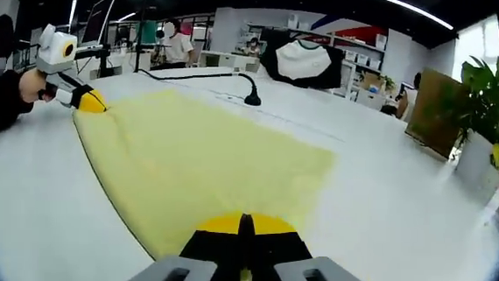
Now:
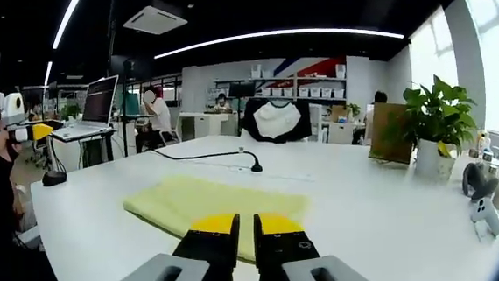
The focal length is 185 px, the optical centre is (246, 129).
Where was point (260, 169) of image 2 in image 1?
[258, 102]
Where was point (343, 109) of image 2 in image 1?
[377, 79]
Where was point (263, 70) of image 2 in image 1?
[300, 21]
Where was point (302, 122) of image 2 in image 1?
[331, 69]
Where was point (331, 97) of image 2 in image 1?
[366, 65]
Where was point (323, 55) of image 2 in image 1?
[365, 21]
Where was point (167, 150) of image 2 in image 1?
[158, 71]
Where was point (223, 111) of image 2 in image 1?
[252, 55]
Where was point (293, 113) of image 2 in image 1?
[323, 58]
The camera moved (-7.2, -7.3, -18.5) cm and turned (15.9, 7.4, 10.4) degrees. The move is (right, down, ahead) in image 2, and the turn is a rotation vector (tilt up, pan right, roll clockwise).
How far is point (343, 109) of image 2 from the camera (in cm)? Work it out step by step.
In image 1: (377, 79)
Lens distortion: too large to triangulate
Depth by eye ≈ 274.6 cm
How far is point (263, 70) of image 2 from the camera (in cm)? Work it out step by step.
In image 1: (300, 21)
Lens distortion: too large to triangulate
Depth by eye ≈ 551.0 cm
